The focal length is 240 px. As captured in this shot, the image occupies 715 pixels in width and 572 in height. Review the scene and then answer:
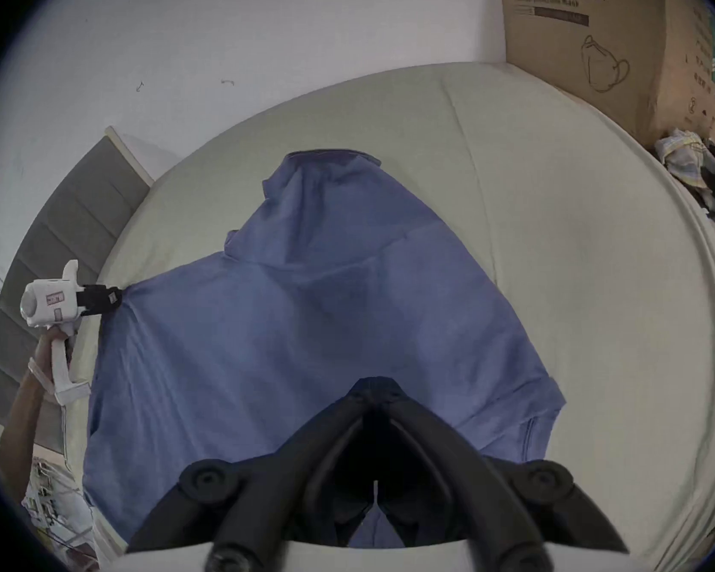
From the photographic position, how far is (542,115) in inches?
9.53

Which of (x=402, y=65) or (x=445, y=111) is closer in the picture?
(x=445, y=111)

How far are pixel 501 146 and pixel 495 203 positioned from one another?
0.339ft

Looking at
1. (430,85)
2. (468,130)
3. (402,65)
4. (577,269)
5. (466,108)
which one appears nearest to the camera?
(577,269)

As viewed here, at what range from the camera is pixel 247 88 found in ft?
1.891

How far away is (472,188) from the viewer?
223mm

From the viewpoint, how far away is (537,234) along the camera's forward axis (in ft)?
0.595

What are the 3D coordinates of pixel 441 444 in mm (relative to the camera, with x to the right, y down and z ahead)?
(24, 48, 60)

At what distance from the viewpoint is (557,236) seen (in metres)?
0.174

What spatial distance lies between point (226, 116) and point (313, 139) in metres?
0.611

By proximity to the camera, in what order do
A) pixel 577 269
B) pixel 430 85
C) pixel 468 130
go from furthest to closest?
pixel 430 85
pixel 468 130
pixel 577 269

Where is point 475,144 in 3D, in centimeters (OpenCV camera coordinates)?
(14.3, -17.5, 24.3)

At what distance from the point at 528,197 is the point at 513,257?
0.080 m

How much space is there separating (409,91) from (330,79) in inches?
14.92

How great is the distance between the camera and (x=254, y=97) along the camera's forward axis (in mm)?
609

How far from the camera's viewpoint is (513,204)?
0.657 feet

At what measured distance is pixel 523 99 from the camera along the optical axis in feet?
0.911

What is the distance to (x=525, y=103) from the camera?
0.885 ft

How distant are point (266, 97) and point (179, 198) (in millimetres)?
459

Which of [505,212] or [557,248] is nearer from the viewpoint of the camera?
[557,248]

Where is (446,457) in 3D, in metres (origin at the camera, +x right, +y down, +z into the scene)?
(0.024, 0.049, 0.054)

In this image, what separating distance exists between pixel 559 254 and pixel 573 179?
11.8 cm

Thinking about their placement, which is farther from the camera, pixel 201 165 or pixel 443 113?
pixel 201 165
